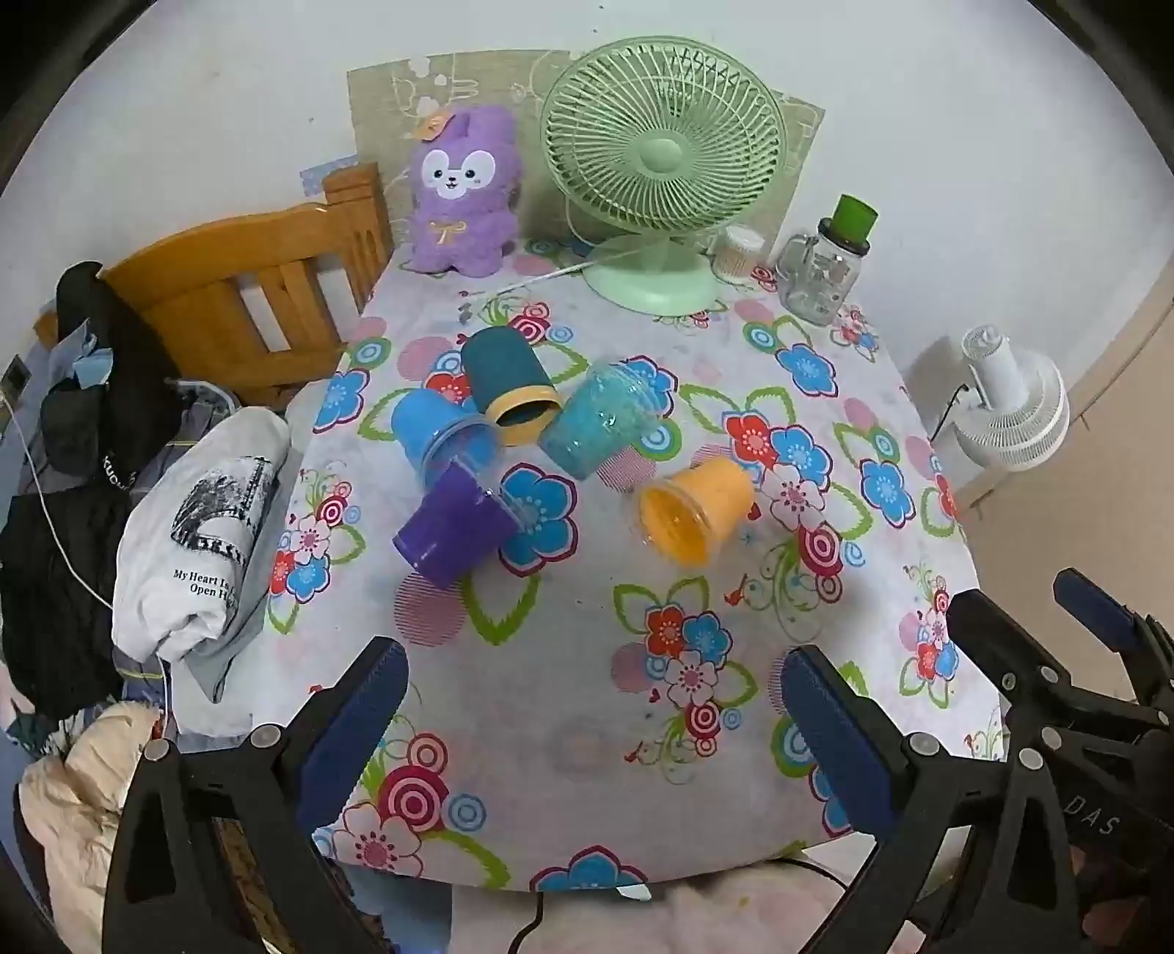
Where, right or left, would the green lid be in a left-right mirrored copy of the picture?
left
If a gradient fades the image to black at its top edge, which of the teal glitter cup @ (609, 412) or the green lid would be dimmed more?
the green lid
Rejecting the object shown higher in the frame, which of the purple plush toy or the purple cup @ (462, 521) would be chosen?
the purple cup
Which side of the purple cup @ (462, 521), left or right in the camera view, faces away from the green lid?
left
